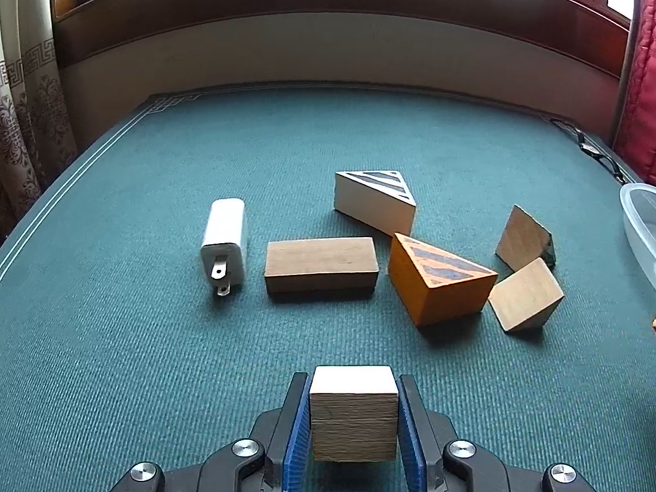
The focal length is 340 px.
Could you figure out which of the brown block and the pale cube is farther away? The brown block
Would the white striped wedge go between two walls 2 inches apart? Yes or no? Yes
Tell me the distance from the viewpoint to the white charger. ~6.5 inches
